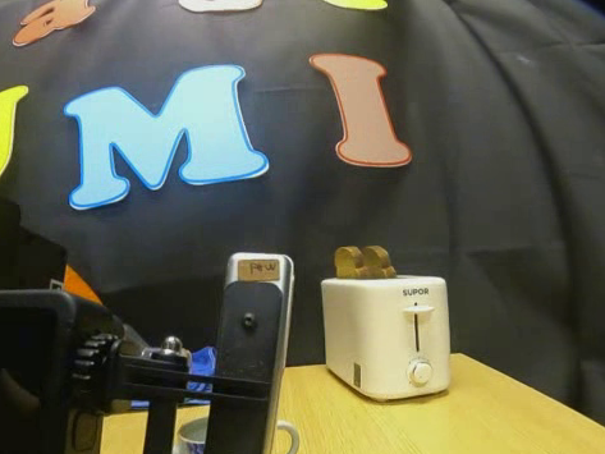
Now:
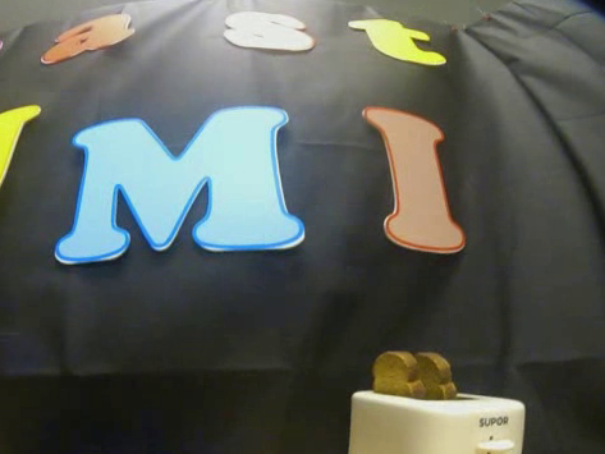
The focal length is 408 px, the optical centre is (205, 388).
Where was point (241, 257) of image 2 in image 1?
[221, 188]
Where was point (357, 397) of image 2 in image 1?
[323, 284]
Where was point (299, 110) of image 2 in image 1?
[255, 63]
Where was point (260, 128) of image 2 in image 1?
[222, 82]
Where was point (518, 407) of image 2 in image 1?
[439, 281]
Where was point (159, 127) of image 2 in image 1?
[136, 91]
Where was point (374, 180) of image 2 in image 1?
[324, 115]
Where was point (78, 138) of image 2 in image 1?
[68, 109]
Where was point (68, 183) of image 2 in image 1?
[68, 146]
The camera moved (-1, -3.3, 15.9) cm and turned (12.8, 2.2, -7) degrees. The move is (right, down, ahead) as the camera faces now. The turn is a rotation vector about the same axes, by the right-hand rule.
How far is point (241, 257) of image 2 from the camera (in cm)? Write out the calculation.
In image 1: (221, 188)
Lens distortion: too large to triangulate
Estimated depth ≈ 52.7 cm
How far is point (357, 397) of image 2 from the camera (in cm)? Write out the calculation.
In image 1: (323, 284)
Lens distortion: too large to triangulate
Estimated depth ≈ 47.3 cm
